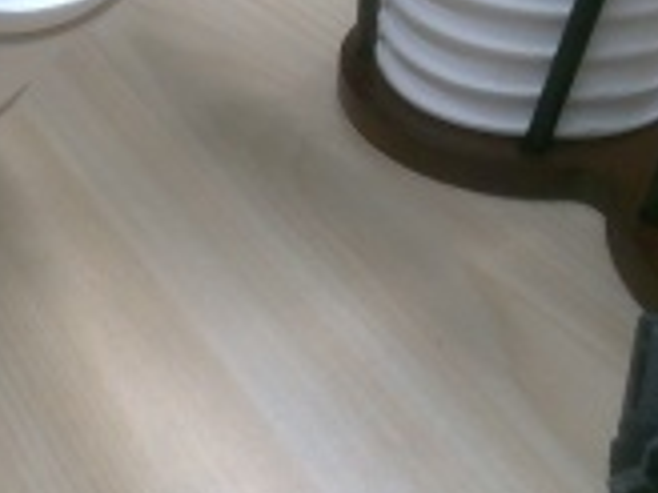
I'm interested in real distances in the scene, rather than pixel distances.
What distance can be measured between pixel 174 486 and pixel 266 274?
0.065 meters

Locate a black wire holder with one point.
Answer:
[559,166]

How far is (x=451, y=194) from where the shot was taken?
0.246m

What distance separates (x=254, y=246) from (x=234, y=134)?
0.051 metres

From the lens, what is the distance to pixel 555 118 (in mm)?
232

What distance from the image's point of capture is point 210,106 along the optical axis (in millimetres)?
275

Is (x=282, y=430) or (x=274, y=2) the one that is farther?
(x=274, y=2)

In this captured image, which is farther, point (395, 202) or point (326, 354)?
point (395, 202)

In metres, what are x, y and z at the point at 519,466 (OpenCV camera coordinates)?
(0.038, 0.045, 0.181)

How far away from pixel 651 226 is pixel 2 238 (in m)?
0.162

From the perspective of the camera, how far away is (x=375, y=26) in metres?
0.266

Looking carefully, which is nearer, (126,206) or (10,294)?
(10,294)

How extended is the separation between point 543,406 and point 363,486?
1.77 inches

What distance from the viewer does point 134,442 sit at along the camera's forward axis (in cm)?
17.8

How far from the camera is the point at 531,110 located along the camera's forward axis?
0.774 ft

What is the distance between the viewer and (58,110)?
0.887 ft

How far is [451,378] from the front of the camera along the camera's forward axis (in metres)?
0.198

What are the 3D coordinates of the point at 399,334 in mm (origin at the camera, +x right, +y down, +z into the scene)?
(16, 21, 206)
